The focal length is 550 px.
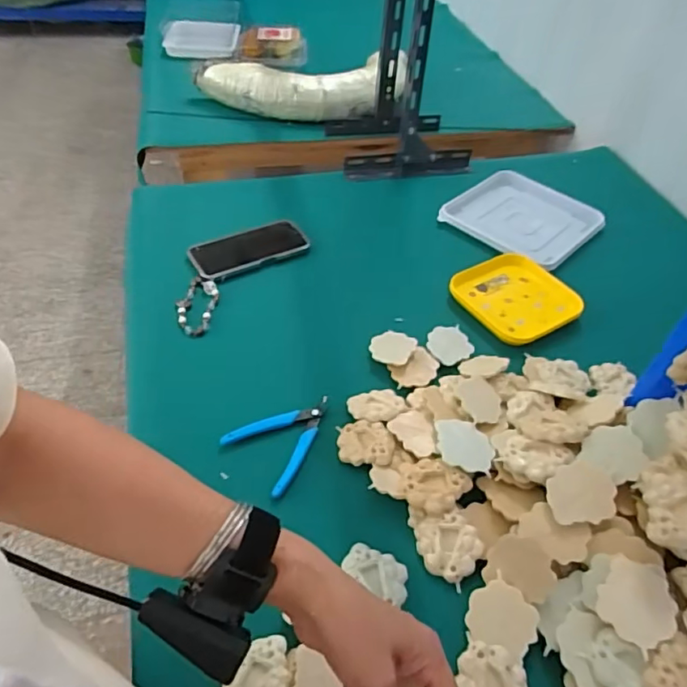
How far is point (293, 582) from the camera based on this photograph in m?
0.325

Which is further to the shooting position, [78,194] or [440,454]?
[78,194]

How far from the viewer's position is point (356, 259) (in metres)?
0.814

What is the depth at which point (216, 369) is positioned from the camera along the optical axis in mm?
665

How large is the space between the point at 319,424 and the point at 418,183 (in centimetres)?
52.6

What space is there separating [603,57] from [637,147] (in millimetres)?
269

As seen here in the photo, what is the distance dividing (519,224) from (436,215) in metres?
0.139

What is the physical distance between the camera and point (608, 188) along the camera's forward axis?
101.5 cm

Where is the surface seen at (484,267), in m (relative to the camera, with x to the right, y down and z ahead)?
(0.206, -0.110, 0.804)

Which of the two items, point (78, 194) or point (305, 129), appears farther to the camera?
point (78, 194)

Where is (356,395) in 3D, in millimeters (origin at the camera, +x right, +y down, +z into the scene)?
(15, 61, 640)

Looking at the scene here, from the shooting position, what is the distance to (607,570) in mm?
466

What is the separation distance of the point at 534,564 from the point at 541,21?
1637 millimetres

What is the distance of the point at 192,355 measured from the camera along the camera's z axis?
2.230ft

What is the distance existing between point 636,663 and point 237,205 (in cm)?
77.0

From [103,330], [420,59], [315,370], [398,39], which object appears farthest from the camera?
[103,330]

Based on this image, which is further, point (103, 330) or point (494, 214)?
point (103, 330)

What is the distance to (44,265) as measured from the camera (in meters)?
1.908

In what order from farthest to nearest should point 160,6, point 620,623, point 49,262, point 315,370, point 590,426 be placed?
point 49,262 > point 160,6 > point 315,370 > point 590,426 > point 620,623

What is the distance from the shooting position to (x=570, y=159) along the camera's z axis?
105.9 centimetres

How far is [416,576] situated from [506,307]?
394mm

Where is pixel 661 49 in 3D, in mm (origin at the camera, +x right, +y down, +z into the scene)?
(812, -750, 1409)

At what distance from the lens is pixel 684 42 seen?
1360 millimetres
